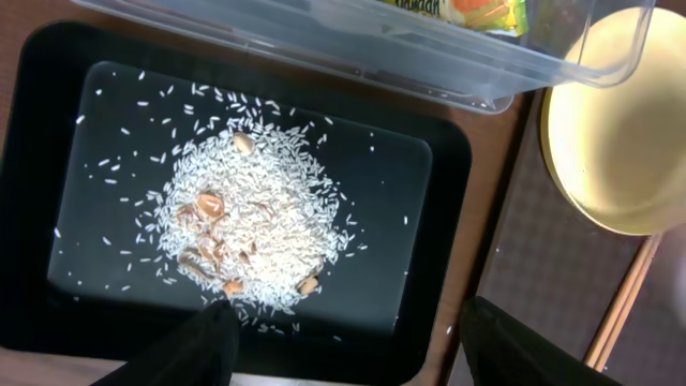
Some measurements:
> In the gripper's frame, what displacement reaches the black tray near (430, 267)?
63 millimeters to the right, 91 millimeters down and 138 millimeters forward
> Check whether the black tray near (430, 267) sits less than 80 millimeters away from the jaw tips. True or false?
false
